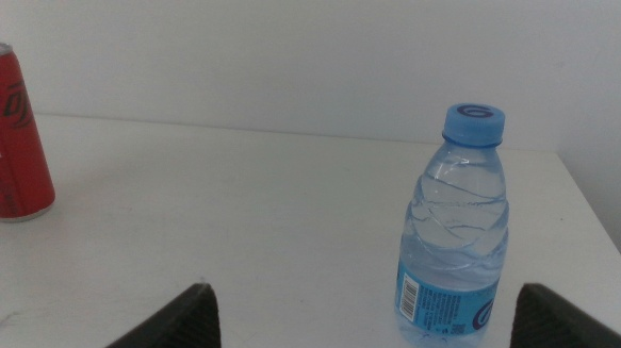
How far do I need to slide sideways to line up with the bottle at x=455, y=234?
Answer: 2.2 in right
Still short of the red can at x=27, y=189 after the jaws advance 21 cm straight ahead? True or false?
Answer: true
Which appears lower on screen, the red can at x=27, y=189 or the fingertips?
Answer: the fingertips
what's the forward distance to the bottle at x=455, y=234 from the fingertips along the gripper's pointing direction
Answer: 5.6 in
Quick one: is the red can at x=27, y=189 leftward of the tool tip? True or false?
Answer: true
